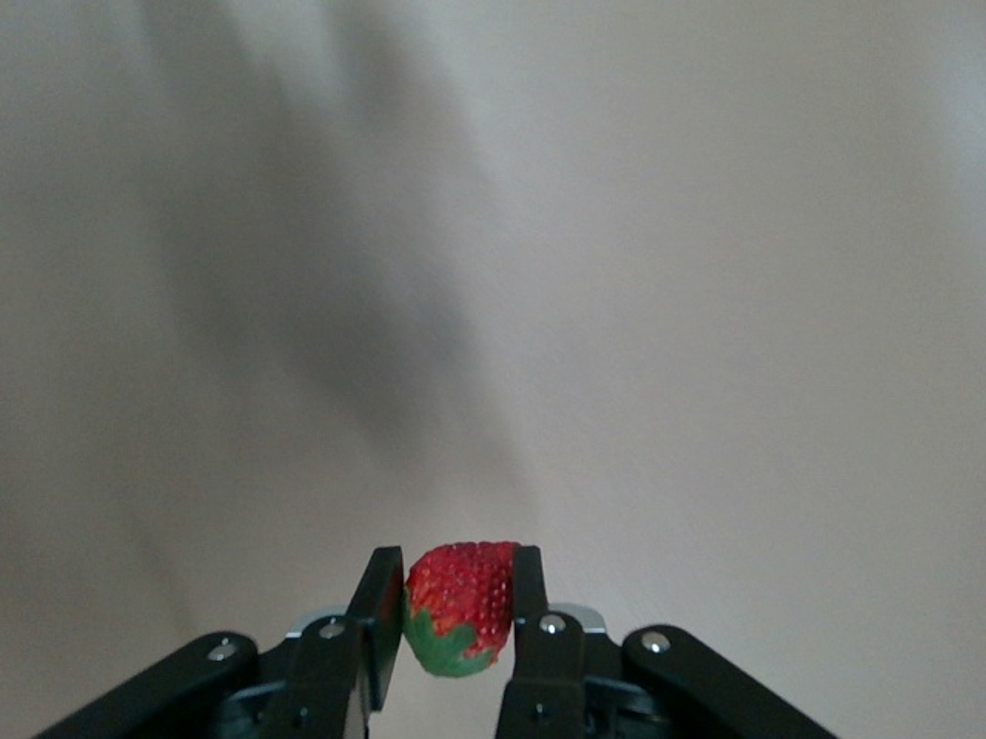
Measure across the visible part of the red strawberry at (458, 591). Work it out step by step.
Real span ≈ 3.1 cm
Opposite edges: (453, 676), (462, 544)
Span in the image = √((462 - 453)² + (676 - 544)²) = 132 px
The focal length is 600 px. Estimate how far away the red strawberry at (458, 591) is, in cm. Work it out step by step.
Distance from the camera = focal length · real span / span in the image = 600 · 3.1 / 132 = 14.1 cm
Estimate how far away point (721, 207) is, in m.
0.282
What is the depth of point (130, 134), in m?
0.277
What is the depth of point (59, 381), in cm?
25.4
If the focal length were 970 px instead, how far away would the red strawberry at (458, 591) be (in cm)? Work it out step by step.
Distance from the camera = focal length · real span / span in the image = 970 · 3.1 / 132 = 22.8 cm
